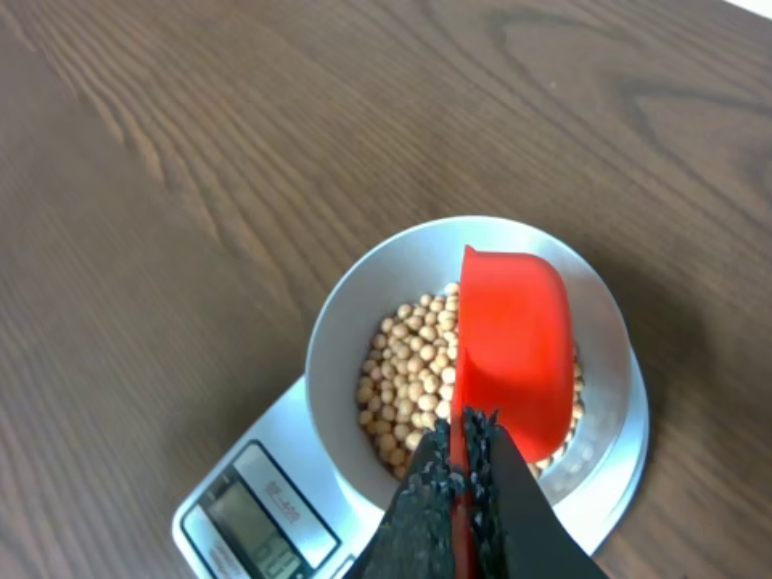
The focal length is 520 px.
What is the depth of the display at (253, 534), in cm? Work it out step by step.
Actual size ≈ 1.9 cm
Edge pixels: (239, 546), (271, 521)
Size in the image = sqrt((271 - 239)^2 + (546 - 521)^2) = 41 px
Depth = focal length * actual size / size in the image = 520 * 1.9 / 41 = 24.1 cm
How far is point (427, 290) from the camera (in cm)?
23.5
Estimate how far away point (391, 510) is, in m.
0.072
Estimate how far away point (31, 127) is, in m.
0.409
